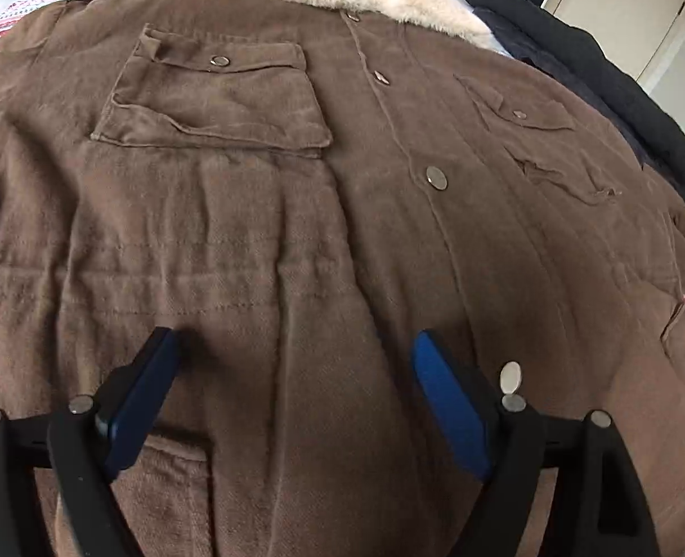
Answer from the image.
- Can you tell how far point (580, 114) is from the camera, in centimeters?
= 30
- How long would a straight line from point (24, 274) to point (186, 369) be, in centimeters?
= 8
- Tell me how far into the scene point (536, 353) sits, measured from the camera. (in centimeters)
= 16
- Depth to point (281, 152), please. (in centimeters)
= 17
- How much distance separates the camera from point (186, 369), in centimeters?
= 11
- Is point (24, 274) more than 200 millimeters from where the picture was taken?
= no
